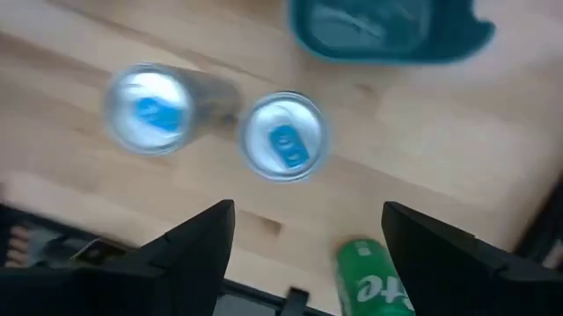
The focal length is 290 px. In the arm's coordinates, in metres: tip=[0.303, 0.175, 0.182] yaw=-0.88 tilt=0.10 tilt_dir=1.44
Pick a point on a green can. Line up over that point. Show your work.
Green can: pixel (372, 293)
Spot straight below the gripper: (306, 167)
Offset right in the image ≈ 0.055 m
Offset up in the image ≈ -0.114 m
Image right, in the arm's axes = (cos(yaw), sin(yaw)) = (cos(-0.88), sin(-0.88)) = (0.637, -0.771)
Image up, in the arm's axes = (-sin(yaw), cos(yaw)) = (0.771, 0.637)
Move = offset right × image right + offset up × image up = 0.055 × (0.637, -0.771) + (-0.114) × (0.771, 0.637) = (-0.053, -0.115) m
New position = tip + move = (0.303, 0.175) + (-0.053, -0.115) = (0.250, 0.060) m
Length of the move = √((-0.053)² + (-0.115)²) = 0.127 m
Lined up before the move (within 0.02 m)? 0.127 ≥ 0.02, so no
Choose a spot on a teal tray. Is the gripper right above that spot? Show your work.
Teal tray: pixel (391, 32)
Spot straight below the gripper: (306, 167)
Offset right in the image ≈ 0.078 m
Offset up in the image ≈ 0.088 m
Image right, in the arm's axes = (cos(yaw), sin(yaw)) = (cos(-0.88), sin(-0.88)) = (0.637, -0.771)
Image up, in the arm's axes = (-sin(yaw), cos(yaw)) = (0.771, 0.637)
Move = offset right × image right + offset up × image up = 0.078 × (0.637, -0.771) + 0.088 × (0.771, 0.637) = (0.118, -0.004) m
New position = tip + move = (0.303, 0.175) + (0.118, -0.004) = (0.421, 0.171) m
Length of the move = √(0.118² + (-0.004)²) = 0.118 m
Lined up (within 0.02 m)? 0.118 ≥ 0.02, so no
